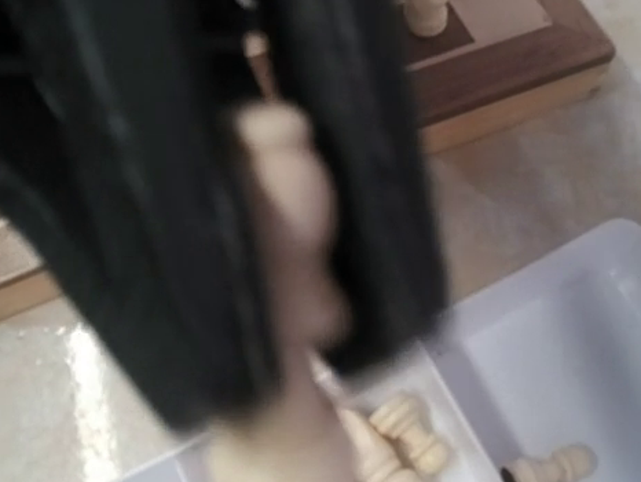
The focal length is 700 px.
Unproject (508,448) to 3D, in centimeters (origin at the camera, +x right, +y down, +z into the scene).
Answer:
(6.1, 6.8, 22.0)

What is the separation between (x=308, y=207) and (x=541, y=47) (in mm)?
230

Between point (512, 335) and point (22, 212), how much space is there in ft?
0.65

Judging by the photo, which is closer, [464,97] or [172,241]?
[172,241]

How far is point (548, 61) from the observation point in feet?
0.84

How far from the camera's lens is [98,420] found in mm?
239

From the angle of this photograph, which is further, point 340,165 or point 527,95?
point 527,95

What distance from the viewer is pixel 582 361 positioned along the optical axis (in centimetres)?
23.0

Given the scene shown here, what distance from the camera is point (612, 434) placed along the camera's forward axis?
0.22 metres

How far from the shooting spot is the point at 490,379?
9.07 inches

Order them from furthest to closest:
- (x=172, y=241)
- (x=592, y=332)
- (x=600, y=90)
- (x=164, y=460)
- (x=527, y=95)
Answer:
(x=600, y=90)
(x=527, y=95)
(x=592, y=332)
(x=164, y=460)
(x=172, y=241)

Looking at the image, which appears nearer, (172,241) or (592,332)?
(172,241)

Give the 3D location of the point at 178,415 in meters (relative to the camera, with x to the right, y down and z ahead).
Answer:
(-0.012, 0.014, 0.057)

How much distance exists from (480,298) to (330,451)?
0.489ft

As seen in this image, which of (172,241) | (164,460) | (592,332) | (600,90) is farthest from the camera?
(600,90)

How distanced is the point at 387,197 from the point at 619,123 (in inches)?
9.57

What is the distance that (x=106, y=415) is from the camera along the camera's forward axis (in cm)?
24.0

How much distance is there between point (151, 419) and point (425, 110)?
0.481 ft

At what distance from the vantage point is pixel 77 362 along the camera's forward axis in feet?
0.82

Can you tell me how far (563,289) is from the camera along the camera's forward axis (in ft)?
0.79

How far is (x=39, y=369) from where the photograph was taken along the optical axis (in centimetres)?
24.9

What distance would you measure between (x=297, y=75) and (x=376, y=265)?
19 millimetres

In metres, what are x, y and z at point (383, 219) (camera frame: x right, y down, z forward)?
(0.005, -0.002, 0.061)
